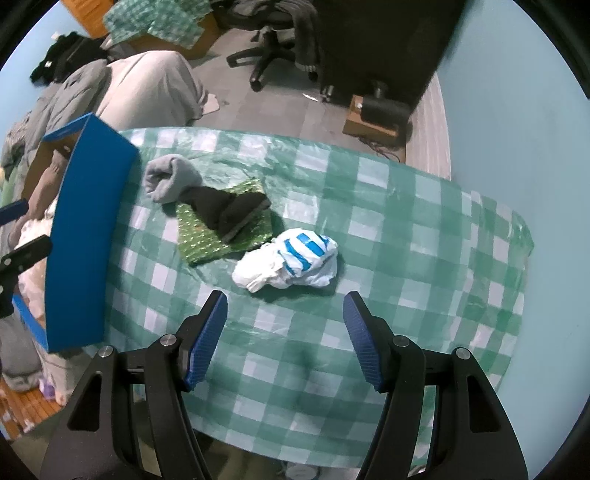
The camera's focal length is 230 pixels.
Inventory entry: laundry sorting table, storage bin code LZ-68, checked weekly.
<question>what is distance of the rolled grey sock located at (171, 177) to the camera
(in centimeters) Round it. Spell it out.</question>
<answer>twenty-one centimetres</answer>
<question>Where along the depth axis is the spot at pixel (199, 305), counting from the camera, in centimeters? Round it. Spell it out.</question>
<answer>twenty-two centimetres</answer>
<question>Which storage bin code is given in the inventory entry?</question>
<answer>LZ-68</answer>
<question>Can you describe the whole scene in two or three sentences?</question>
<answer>A table with a green and white checked cover holds a small pile of fabric items: a rolled grey one, a dark one, a sparkly green cloth and a white one with blue stripes. A blue box with cloth inside stands at the left, and black robot grippers reach in from the edges. Behind the table are a wheeled office chair, a tiled floor and pale blue walls.</answer>
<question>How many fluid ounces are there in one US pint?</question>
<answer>There are 16 US fluid ounces in one US pint.</answer>
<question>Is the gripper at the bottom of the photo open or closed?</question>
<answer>Open</answer>
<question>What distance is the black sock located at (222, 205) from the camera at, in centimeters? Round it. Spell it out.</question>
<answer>nineteen centimetres</answer>
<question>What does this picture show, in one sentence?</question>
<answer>It shows black robot grippers around a green checked table with a few crumpled fabric items on it and a blue box of cloth beside them.</answer>
